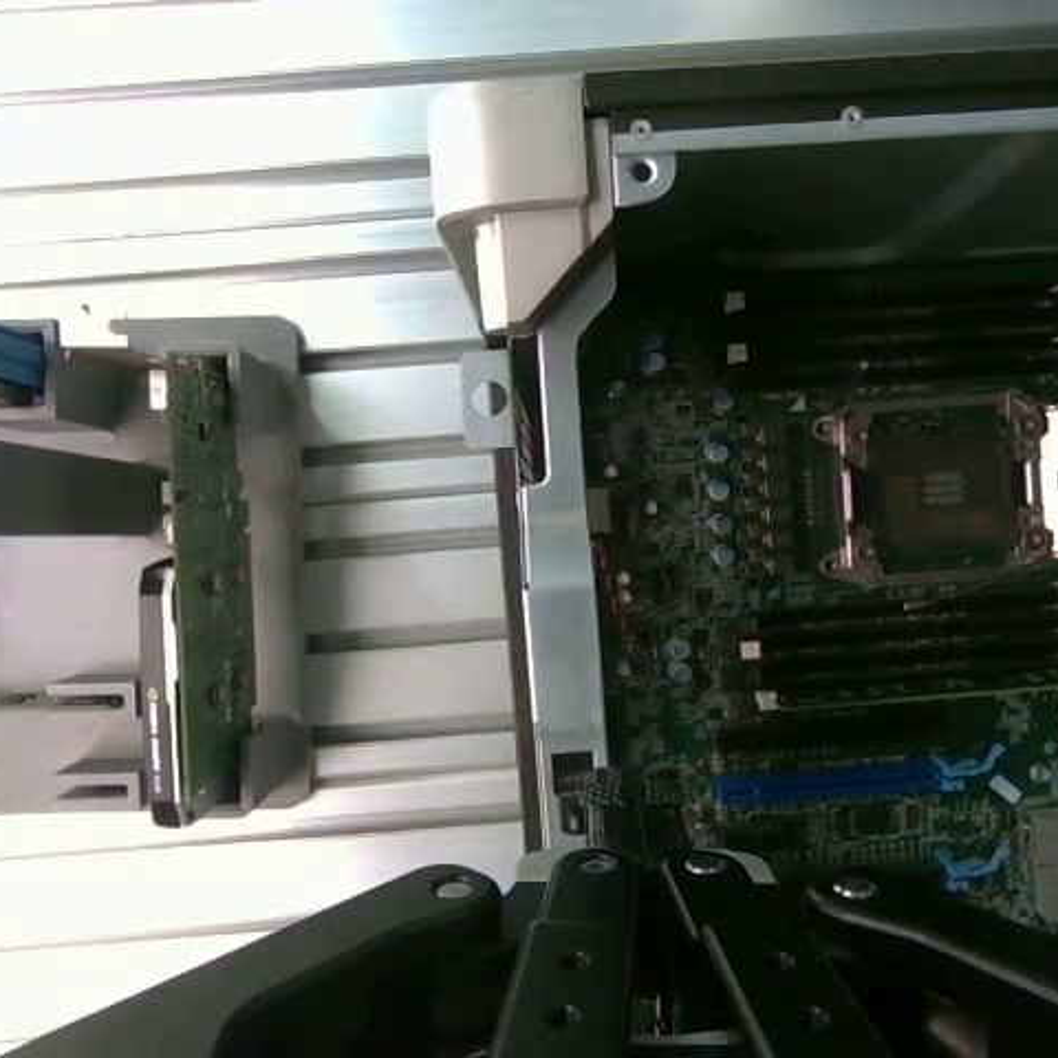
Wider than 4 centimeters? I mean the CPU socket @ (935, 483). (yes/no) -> yes
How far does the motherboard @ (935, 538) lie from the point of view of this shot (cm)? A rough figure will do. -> 35 centimeters
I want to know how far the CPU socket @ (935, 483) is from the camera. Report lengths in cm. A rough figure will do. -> 35 centimeters
